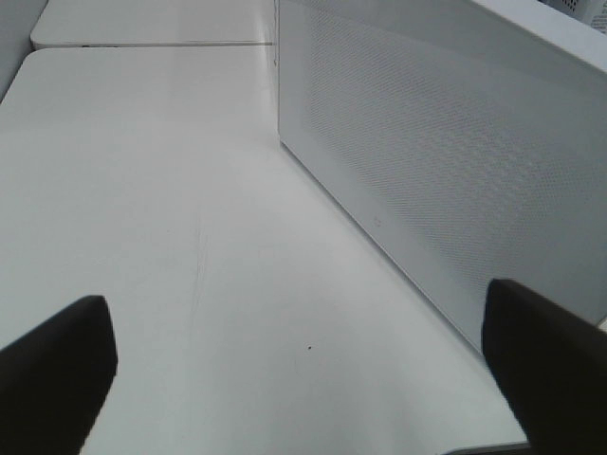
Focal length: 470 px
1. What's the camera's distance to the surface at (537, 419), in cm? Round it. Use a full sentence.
Measured from the camera, the surface at (537, 419) is 10cm away.
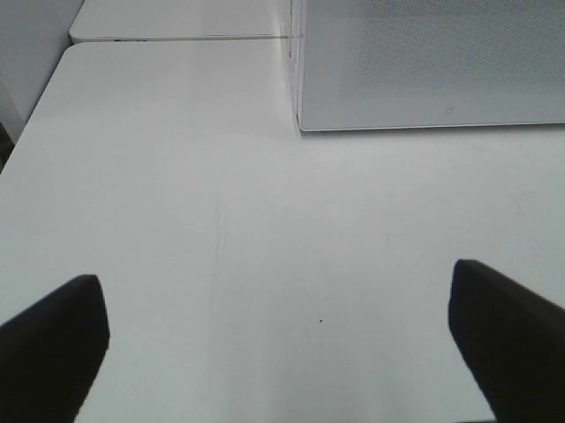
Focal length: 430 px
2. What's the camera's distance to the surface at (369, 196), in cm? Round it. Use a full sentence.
Measured from the camera, the surface at (369, 196) is 47cm away.
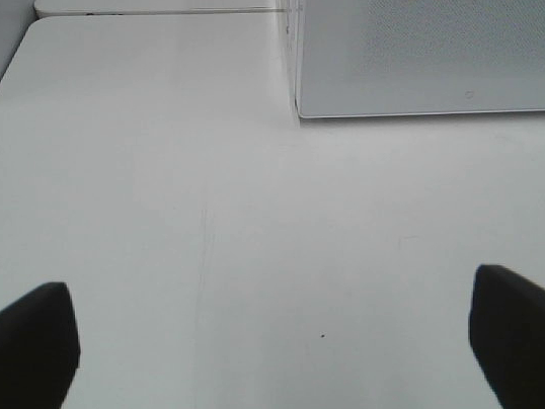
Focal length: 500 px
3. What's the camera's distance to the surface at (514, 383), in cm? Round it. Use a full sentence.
Measured from the camera, the surface at (514, 383) is 11cm away.
